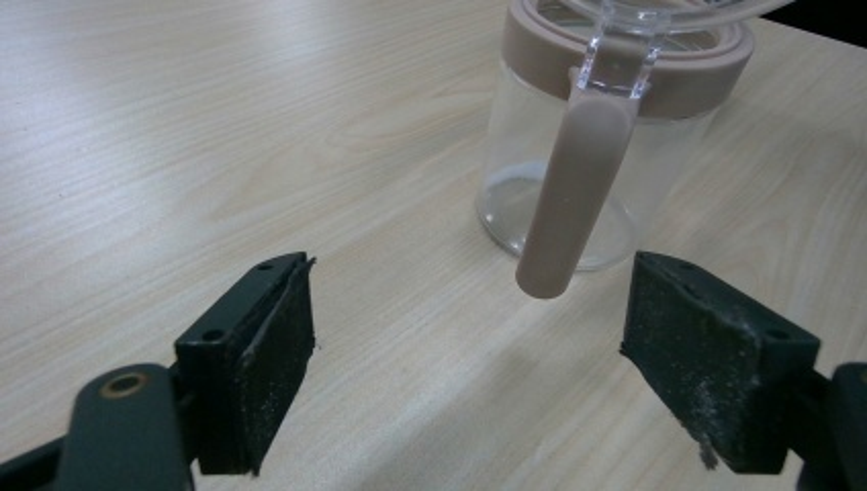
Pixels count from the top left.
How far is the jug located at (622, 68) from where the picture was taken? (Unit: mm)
113
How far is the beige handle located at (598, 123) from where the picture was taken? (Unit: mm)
114
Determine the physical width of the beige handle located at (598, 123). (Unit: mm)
17
